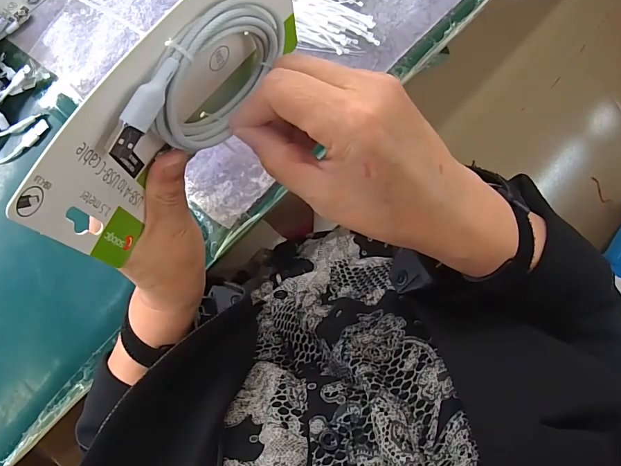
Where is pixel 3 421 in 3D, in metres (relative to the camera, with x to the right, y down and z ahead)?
(-0.401, 0.251, 0.417)

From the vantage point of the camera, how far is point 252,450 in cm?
21.7

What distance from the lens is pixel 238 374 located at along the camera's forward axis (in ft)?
0.92

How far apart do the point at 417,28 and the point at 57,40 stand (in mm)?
350

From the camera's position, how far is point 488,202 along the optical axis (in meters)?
0.22

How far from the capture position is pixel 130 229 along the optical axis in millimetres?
217

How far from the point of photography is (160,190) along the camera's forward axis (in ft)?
0.69

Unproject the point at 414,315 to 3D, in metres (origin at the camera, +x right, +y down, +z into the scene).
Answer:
(0.068, 0.051, 0.265)

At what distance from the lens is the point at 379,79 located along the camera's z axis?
180 mm

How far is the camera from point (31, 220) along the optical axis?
141 millimetres

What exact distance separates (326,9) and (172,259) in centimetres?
25.6

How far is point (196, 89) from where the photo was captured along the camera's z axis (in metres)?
0.20

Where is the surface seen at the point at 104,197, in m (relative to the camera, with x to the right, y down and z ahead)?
(-0.095, -0.018, 0.182)

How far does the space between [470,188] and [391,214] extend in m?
0.05

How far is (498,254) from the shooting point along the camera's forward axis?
0.725 feet

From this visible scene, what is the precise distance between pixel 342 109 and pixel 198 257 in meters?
0.13
